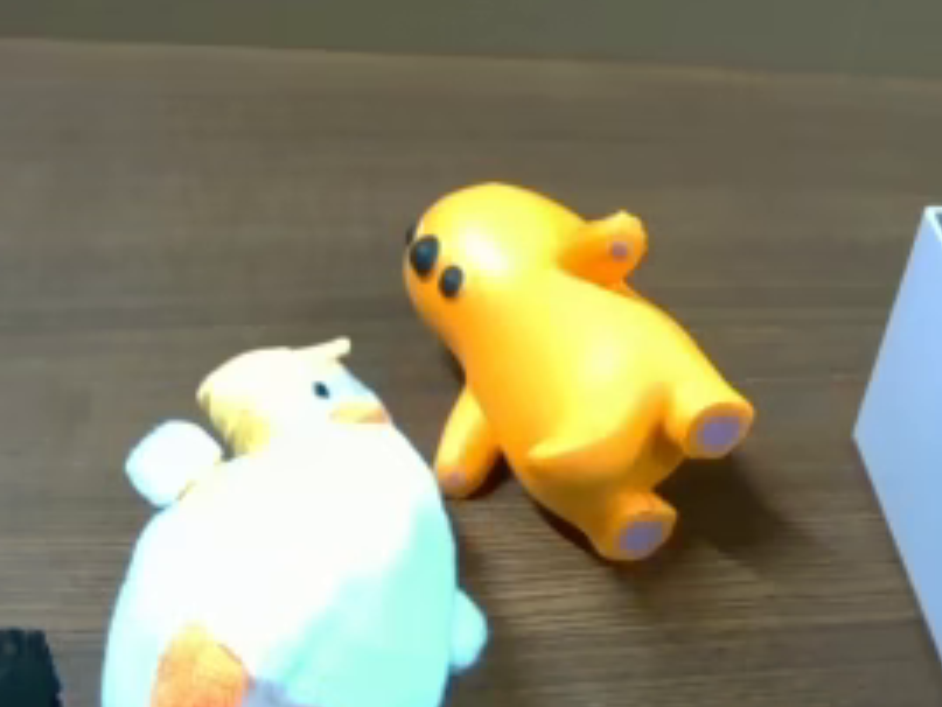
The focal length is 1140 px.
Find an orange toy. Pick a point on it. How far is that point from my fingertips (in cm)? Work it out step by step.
Where the fingertips would meet: pixel (597, 689), depth: about 9.5 cm
Orange toy: pixel (593, 400), depth: about 30.6 cm
Forward = object depth - fingertip depth = 30.6 - 9.5 = 21.1 cm
Right of the fingertips: about -0.3 cm
Down from the fingertips: about -0.3 cm
Straight-line distance = sqrt(forward^2 + right^2 + down^2) = sqrt(21.1^2 + (-0.3)^2 + (-0.3)^2) = 21.1 cm
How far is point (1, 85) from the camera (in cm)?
52.4
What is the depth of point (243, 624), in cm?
21.8
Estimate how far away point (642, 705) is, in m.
0.291
